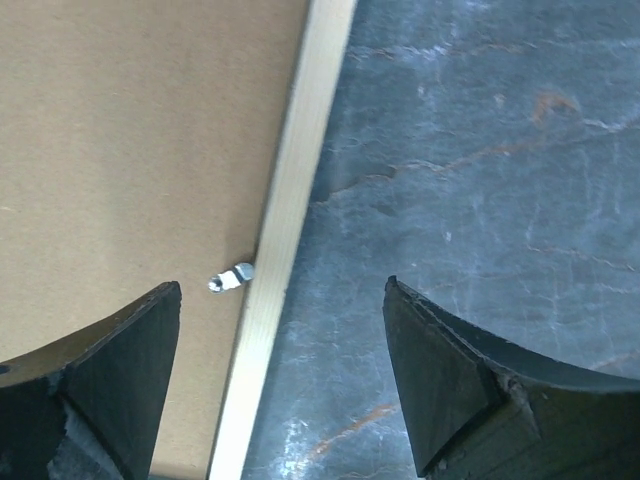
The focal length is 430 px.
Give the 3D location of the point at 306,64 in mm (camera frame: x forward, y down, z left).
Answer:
(157, -64, 5)

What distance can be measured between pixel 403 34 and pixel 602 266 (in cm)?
13.9

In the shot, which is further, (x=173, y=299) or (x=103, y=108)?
(x=103, y=108)

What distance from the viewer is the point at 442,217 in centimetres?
19.6

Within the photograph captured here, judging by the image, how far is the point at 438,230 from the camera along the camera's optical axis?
19.8cm

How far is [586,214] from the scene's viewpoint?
0.659 feet

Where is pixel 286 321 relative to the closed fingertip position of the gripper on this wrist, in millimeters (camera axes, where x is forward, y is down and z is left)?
(57, 22, 3)

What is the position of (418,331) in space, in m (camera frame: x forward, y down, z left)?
(0.112, 0.023, -0.025)

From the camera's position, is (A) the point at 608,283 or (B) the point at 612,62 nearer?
(B) the point at 612,62

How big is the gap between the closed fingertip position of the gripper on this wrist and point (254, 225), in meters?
0.043

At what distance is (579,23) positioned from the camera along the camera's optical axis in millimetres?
178

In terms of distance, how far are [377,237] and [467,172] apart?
0.155 ft

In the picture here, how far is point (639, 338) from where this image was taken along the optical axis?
0.725ft

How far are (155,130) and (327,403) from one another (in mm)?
153

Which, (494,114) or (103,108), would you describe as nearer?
(103,108)

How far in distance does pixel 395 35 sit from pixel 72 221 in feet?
0.501

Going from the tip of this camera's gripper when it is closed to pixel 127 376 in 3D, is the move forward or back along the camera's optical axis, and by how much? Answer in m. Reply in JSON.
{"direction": "back", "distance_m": 0.054}

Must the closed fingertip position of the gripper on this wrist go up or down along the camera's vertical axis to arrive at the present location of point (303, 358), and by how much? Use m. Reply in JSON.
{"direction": "down", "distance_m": 0.041}

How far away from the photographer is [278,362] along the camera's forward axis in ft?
0.693

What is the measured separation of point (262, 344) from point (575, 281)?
14.8cm

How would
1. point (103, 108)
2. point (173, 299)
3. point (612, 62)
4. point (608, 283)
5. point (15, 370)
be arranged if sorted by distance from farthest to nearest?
1. point (608, 283)
2. point (612, 62)
3. point (103, 108)
4. point (173, 299)
5. point (15, 370)

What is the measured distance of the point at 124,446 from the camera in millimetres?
92

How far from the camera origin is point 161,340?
12.0 centimetres

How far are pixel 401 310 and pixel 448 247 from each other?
0.082m

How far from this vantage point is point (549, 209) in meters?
0.199

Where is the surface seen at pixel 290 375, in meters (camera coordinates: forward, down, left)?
(0.214, 0.067, 0.015)

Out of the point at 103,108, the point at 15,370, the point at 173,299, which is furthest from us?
the point at 103,108
